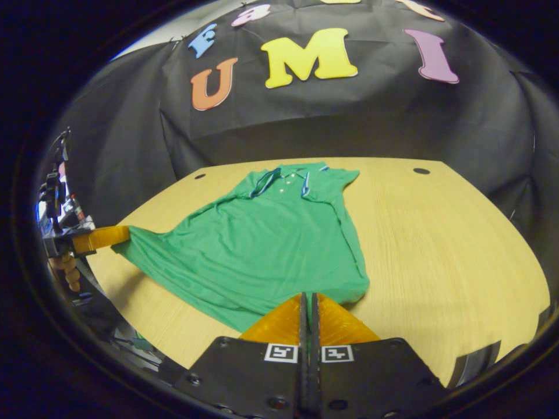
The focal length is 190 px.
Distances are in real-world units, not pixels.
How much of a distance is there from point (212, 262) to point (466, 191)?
1.878 feet

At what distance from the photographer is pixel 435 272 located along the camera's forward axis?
15.9cm

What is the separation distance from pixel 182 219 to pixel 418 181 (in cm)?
61.2

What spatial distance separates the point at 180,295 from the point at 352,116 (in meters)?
0.697

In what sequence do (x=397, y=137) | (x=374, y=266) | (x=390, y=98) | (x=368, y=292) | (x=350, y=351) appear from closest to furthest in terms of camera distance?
(x=350, y=351) < (x=368, y=292) < (x=374, y=266) < (x=390, y=98) < (x=397, y=137)

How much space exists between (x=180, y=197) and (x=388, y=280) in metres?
0.656

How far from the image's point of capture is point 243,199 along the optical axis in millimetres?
454

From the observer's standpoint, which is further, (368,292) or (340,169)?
(340,169)

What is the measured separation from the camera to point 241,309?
19.4 centimetres

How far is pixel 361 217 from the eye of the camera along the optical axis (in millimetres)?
300

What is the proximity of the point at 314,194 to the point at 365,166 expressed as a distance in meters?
0.254

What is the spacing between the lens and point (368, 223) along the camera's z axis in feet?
0.923

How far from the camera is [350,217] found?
0.302 meters

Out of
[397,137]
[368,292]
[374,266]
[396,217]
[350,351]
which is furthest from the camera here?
[397,137]

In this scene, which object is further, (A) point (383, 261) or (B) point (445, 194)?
(B) point (445, 194)

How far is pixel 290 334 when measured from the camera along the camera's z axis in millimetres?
83

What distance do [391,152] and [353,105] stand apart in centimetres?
23.4

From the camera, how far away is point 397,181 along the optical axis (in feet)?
1.282

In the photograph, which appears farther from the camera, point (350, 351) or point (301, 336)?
point (301, 336)

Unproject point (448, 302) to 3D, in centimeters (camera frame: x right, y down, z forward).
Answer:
(18.0, 12.0, 11.6)

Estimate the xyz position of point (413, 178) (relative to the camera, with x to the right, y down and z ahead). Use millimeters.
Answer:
(340, -94, 386)

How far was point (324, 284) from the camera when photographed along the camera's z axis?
20.1 centimetres

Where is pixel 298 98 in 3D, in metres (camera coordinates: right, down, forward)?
(0.047, -0.452, 0.562)
